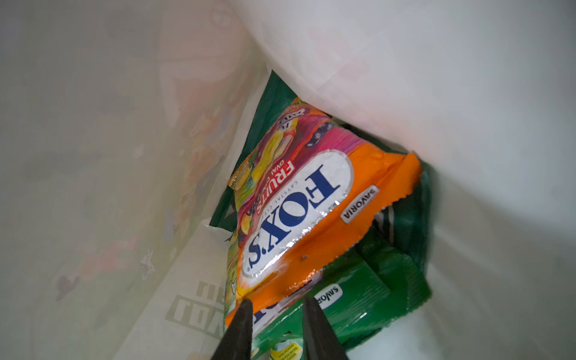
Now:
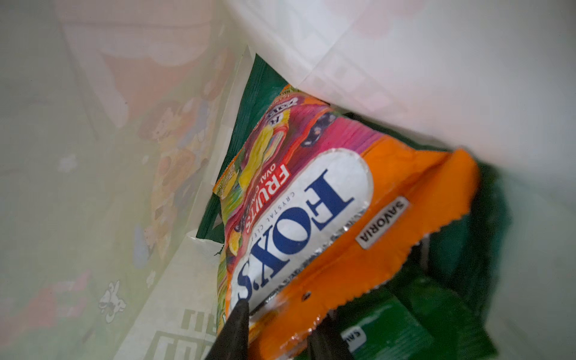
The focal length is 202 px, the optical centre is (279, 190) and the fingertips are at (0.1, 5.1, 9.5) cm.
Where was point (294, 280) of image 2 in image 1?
[293, 246]
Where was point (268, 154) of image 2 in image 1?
[278, 153]
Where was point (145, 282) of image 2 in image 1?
[168, 255]
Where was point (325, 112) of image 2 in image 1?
[325, 122]
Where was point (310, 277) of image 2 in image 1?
[306, 245]
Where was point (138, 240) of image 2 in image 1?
[168, 219]
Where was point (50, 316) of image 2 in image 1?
[110, 265]
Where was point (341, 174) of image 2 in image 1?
[332, 168]
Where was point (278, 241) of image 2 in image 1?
[283, 217]
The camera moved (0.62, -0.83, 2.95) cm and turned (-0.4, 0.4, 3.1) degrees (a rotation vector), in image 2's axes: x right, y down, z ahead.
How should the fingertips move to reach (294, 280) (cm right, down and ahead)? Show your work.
In image 1: (293, 246)
Lens distortion: small
Corrected for the turn = (293, 246) rotated by (0.4, -0.4, -3.1) degrees = (295, 244)
Disparity in y = 244 - 280 = -36 px
Pixels from centre = 244 - 190 = 54 px
Depth = (focal length * move down - pixels from centre * move ahead) / disparity = (202 * (-0.83) - 54 * 2.95) / (-36) = (-167.66 - 159.3) / (-36) = -326.96 / (-36) = 9.1 cm
Right of the camera: about 0.7 cm
Down from the camera: about 3.8 cm
From the fingertips = (right, down, depth) - fingertips = (0.7, 3.8, 9.1) - (0.1, 5.1, 9.5) = (0.6, -1.3, -0.4) cm
Would closing now pinch that exact spot? maybe
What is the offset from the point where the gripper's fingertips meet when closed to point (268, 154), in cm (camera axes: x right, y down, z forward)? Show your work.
In image 1: (278, 153)
Lens distortion: small
Corrected for the turn = (278, 153) rotated by (0.4, -0.4, -3.1) degrees = (275, 152)
Disparity in x = 275 - 268 = 7 px, too small to triangulate
Depth: about 12.8 cm
Right of the camera: about -0.7 cm
Down from the camera: about -2.1 cm
From the fingertips = (right, down, depth) - fingertips = (-0.7, -2.1, 12.8) - (0.1, 5.1, 9.5) = (-0.8, -7.2, 3.3) cm
Would closing now pinch that exact spot? no
